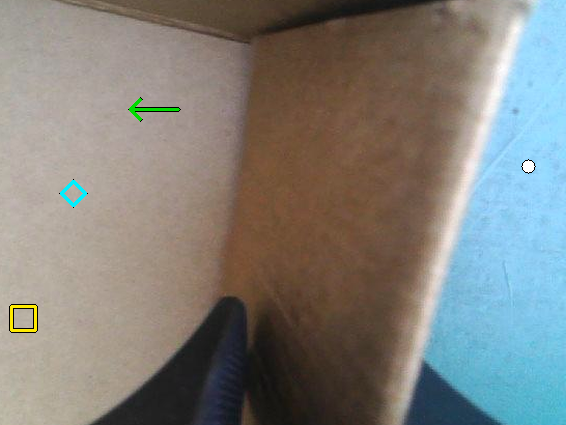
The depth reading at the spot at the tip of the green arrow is 0.166 m.
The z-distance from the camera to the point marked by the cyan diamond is 0.171 m.
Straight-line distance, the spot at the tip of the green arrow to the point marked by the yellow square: 0.081 m.
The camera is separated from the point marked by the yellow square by 0.179 m.
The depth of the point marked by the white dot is 0.167 m.
